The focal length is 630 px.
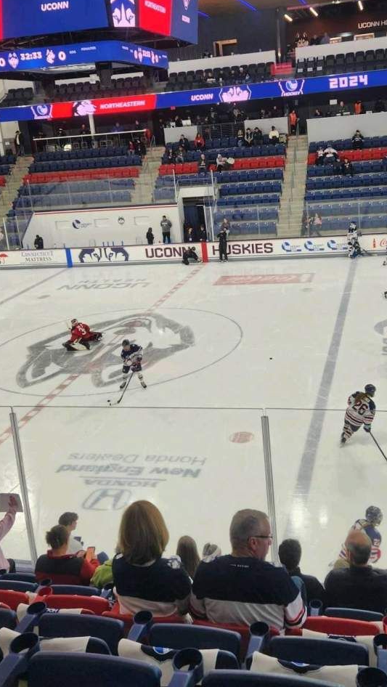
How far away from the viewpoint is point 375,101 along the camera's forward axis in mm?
30023

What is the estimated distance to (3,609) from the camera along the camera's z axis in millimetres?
3387

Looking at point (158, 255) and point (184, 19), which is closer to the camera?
point (184, 19)

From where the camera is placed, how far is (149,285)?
20442 millimetres

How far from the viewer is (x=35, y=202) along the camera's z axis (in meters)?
27.7

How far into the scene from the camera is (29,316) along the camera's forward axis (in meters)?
17.5

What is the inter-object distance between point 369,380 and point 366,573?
6788 mm

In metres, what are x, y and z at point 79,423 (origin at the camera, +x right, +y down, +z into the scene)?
(-1.13, 0.79, 6.44)

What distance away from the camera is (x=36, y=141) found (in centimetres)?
3518

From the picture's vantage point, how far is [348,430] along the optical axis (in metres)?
7.30

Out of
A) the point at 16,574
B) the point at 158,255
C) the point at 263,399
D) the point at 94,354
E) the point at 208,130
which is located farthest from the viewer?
the point at 208,130

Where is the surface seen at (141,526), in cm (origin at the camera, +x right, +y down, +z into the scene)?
(-27, 99, 349)

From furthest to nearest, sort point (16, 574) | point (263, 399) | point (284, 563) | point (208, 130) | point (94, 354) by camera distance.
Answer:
point (208, 130)
point (94, 354)
point (263, 399)
point (16, 574)
point (284, 563)

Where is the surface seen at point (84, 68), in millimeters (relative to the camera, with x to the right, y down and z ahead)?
(-2019, -5101, 11563)

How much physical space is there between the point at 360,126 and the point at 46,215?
15.2 meters

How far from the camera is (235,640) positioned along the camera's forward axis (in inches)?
117

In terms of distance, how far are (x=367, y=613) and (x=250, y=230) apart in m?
21.3

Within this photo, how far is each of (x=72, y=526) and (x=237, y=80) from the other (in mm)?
28458

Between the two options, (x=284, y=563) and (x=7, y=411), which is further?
(x=7, y=411)

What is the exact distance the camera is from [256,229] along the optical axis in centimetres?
2411

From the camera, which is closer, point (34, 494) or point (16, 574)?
point (16, 574)

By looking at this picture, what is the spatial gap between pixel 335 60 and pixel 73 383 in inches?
961

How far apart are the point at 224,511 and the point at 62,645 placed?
416 centimetres
